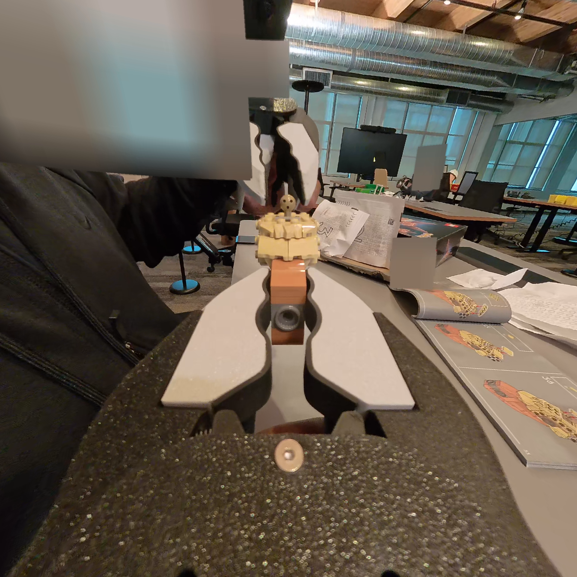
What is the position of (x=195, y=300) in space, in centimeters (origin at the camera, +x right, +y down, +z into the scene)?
(-73.4, 9.8, 190.6)

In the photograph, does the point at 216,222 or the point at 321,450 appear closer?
the point at 321,450

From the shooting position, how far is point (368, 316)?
0.094 metres

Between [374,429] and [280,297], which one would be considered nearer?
[374,429]

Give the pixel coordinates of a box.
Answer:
(439, 236)

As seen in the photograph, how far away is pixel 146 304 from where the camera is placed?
233mm

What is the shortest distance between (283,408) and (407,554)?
0.184 metres

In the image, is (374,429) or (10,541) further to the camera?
(10,541)

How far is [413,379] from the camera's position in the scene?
70 millimetres

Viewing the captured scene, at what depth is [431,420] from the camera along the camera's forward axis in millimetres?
60

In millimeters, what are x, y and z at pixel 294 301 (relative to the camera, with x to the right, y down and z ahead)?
(3, 6, 111)

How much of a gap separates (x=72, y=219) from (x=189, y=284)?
198.1cm

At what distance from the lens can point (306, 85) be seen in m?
2.896

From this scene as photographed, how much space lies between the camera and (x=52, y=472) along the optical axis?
0.106 metres

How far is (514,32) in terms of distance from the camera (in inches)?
163.48

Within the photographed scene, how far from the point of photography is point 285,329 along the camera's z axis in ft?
0.371

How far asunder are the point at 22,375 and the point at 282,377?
0.596ft

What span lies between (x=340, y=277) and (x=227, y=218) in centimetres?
210.9
